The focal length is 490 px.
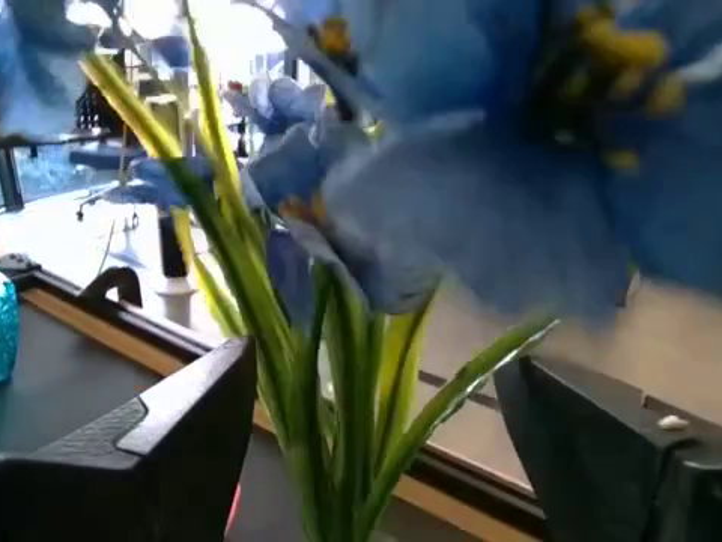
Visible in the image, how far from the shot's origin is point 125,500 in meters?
0.050

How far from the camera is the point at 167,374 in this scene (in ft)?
1.522

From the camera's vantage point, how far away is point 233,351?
0.092 metres

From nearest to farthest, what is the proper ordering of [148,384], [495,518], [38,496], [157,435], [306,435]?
[38,496], [157,435], [306,435], [495,518], [148,384]

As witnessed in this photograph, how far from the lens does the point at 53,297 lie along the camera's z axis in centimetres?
57.4

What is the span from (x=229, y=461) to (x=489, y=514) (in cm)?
30.9

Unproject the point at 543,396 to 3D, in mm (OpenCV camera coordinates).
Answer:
(31, 22, 86)

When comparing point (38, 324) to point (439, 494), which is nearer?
point (439, 494)

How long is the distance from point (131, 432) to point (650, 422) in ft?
0.228

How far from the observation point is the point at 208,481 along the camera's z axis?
0.075 m

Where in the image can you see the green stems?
(327,407)

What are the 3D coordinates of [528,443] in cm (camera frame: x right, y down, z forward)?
(3.1, 3.2, 9.1)

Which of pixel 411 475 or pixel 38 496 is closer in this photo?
pixel 38 496

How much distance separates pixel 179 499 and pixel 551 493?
6.1 centimetres

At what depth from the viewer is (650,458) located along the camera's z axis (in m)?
0.063

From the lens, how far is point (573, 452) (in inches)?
3.06

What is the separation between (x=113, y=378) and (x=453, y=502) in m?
0.324

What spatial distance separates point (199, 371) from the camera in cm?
8.2
